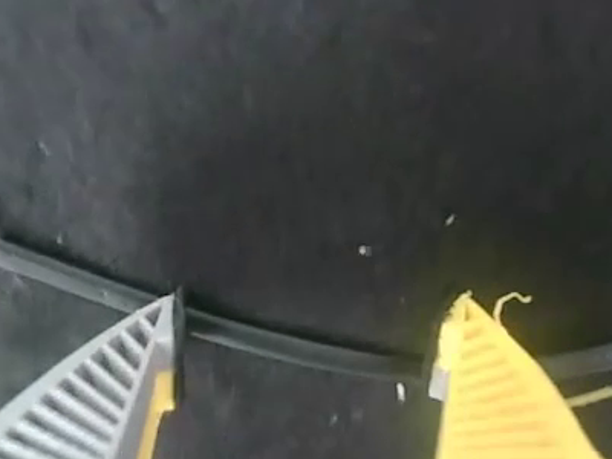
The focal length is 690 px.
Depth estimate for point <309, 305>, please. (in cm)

approximately 12 centimeters

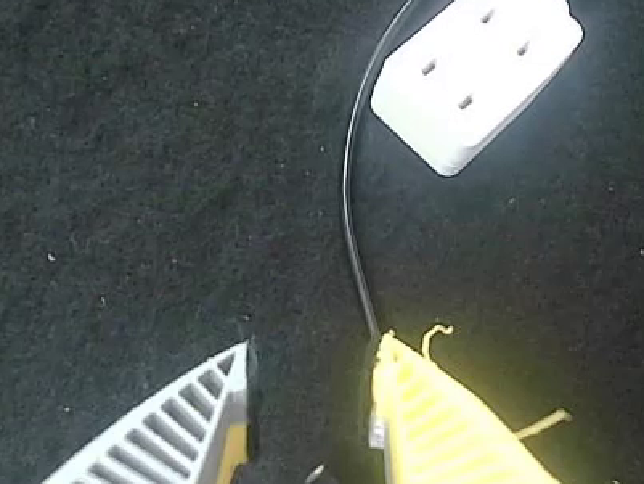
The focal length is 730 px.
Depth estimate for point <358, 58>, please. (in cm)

approximately 19 centimeters

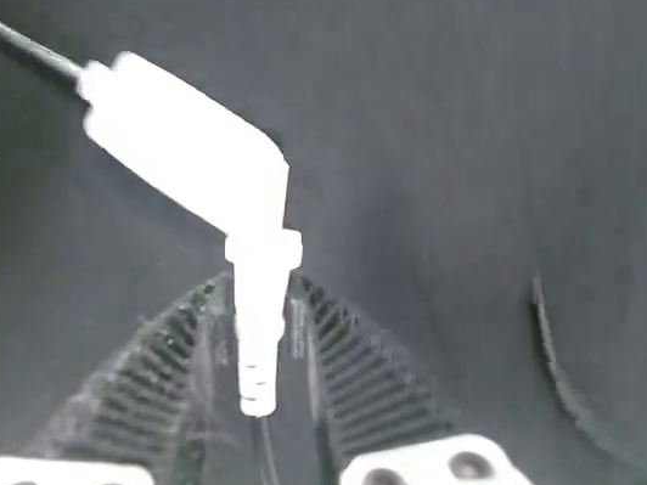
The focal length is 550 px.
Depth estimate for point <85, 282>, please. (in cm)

approximately 18 centimeters

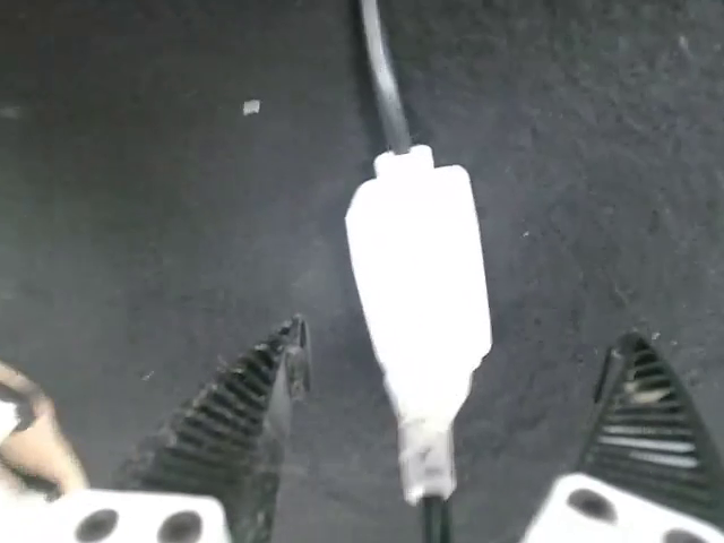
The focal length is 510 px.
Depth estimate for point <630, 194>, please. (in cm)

approximately 13 centimeters

